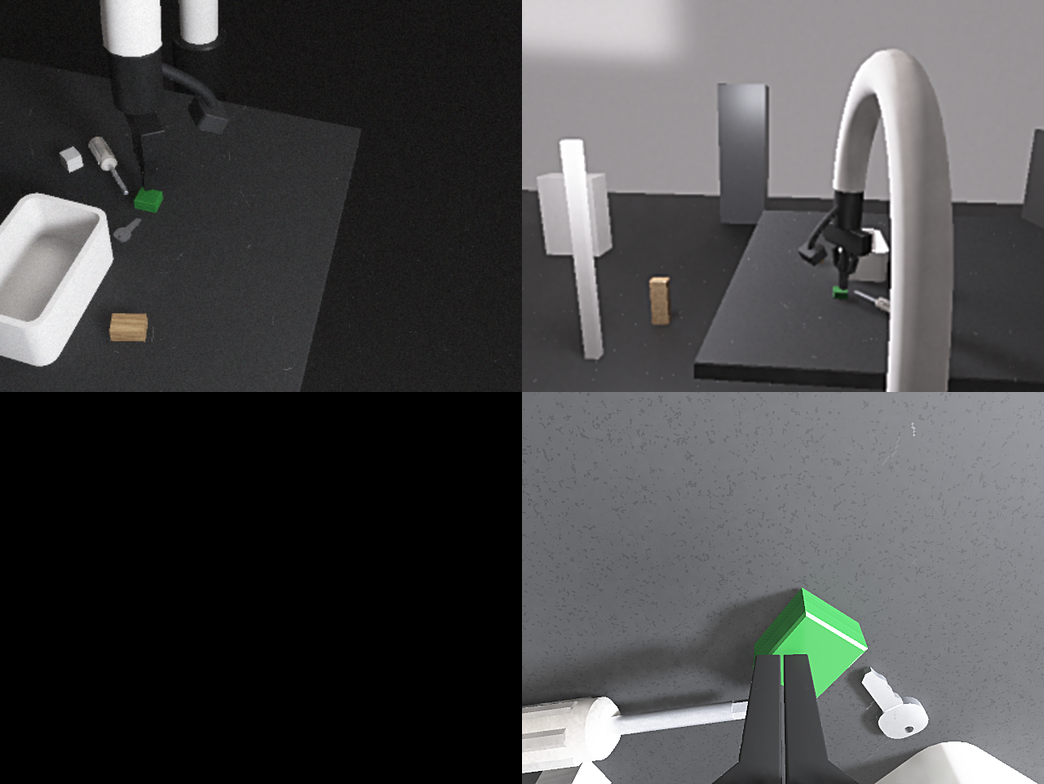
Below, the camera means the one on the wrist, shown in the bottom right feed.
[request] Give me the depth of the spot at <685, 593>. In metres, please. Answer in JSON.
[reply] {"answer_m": 0.120}
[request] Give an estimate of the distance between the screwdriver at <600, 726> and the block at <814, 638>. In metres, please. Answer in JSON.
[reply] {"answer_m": 0.083}
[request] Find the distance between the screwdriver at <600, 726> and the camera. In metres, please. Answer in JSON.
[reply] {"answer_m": 0.127}
